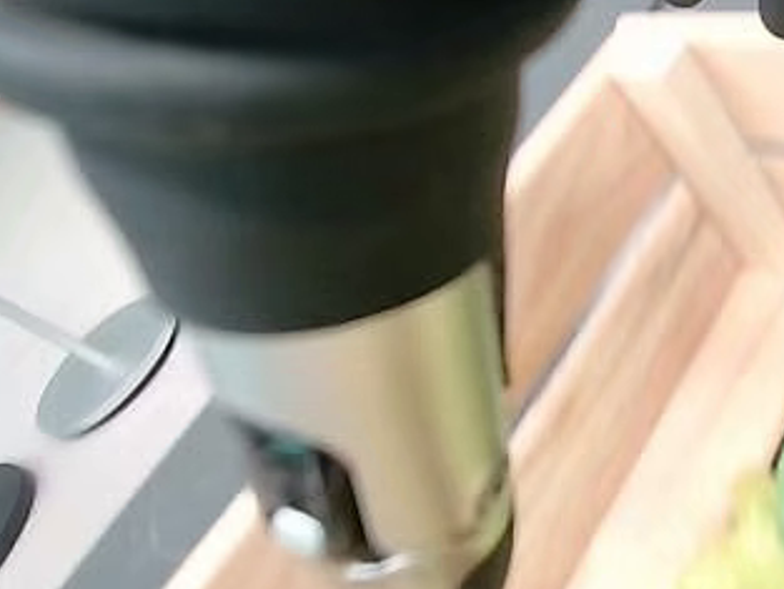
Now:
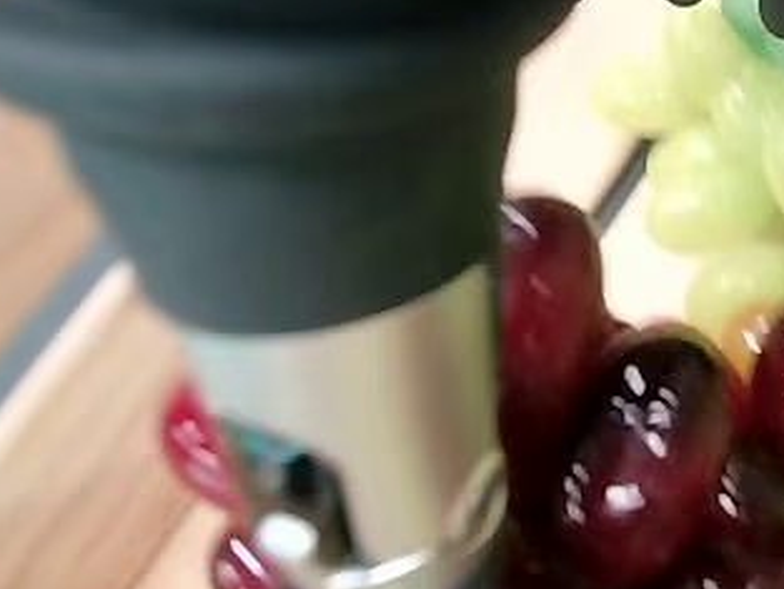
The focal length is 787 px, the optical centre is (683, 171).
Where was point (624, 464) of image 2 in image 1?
out of view
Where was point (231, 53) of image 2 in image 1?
on the gripper
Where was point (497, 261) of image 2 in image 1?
on the gripper
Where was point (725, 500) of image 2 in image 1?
out of view
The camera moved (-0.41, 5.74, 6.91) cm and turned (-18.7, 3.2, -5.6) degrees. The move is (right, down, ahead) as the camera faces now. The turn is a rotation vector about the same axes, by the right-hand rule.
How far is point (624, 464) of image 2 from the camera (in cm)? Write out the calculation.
Match in image 1: out of view, so can't triangulate
Depth ~ 9.8 cm
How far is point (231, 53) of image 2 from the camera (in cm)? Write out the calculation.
Match in image 1: it moves with the camera, so can't triangulate
Depth ~ 4.9 cm
